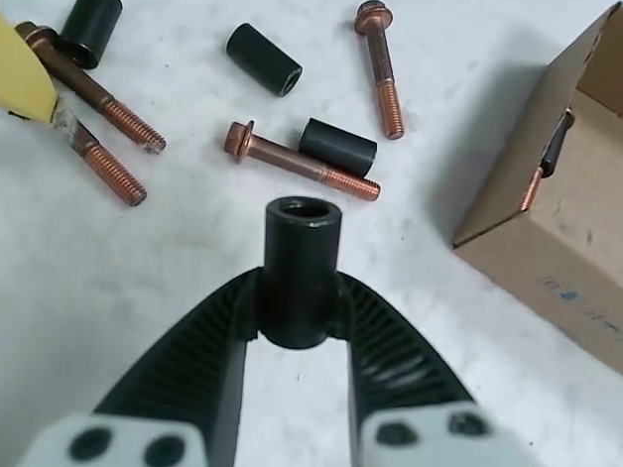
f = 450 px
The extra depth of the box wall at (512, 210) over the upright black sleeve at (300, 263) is 6 centimeters.
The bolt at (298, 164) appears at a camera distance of 20 centimeters.
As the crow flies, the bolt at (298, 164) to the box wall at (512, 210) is 9 centimeters.
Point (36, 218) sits 18 centimeters from the camera.
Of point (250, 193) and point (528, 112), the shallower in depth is point (250, 193).
